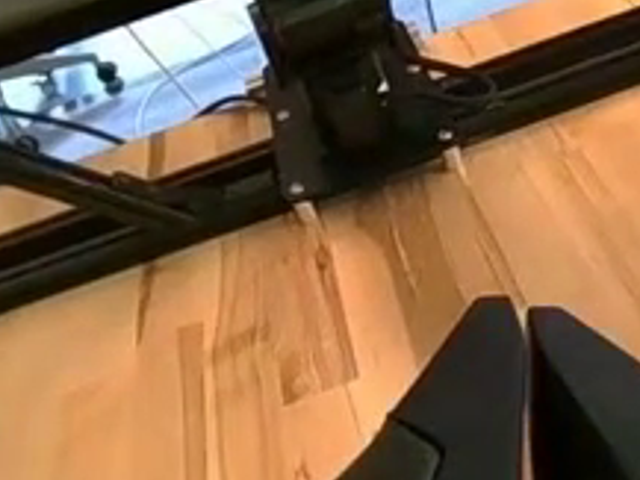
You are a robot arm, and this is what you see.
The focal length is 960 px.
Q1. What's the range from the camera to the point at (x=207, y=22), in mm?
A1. About 3296 millimetres.

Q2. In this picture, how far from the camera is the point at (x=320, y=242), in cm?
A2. About 64 centimetres.

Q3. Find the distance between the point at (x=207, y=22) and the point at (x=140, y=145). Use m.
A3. About 2.55 metres.

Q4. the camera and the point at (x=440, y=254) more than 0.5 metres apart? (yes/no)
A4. Yes.

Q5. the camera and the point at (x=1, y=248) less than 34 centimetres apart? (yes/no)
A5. No.

